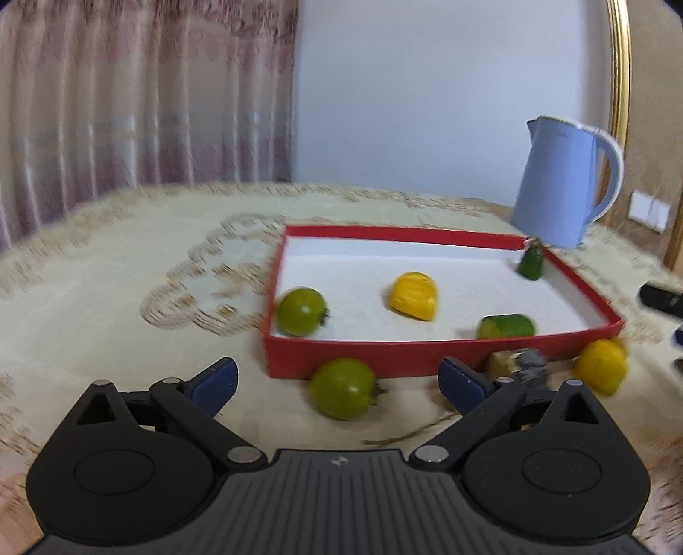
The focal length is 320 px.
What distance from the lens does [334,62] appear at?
1.076 metres

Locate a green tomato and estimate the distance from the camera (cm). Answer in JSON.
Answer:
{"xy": [301, 311], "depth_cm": 21.4}

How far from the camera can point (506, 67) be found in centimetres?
82.3

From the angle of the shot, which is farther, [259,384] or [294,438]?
[259,384]

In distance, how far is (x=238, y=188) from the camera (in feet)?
1.986

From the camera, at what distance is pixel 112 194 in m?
0.576

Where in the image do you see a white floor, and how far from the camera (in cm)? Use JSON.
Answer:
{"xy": [356, 313], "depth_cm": 25.7}

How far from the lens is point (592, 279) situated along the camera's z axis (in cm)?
36.4

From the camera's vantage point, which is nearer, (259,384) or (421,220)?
(259,384)

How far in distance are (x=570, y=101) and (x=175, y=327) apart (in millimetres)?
1241

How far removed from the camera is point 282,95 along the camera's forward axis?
1.186m

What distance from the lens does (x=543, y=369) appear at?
0.165m

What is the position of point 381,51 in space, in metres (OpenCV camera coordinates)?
(0.165, -0.901, 0.995)

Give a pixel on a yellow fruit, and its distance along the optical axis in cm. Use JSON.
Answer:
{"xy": [601, 370], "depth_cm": 17.8}

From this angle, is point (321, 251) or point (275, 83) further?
point (275, 83)

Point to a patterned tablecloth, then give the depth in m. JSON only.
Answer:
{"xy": [128, 273], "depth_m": 0.291}

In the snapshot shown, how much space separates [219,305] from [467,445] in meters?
0.235

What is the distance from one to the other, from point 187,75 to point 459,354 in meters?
1.040

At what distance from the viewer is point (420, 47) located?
36.73 inches

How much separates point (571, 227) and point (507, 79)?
0.757m

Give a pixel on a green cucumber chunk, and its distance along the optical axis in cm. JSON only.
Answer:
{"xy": [506, 327], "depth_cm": 20.0}

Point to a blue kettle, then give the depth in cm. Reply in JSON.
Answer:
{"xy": [564, 182], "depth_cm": 43.4}

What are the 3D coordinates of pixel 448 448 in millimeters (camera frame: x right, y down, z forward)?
(24, 37, 61)
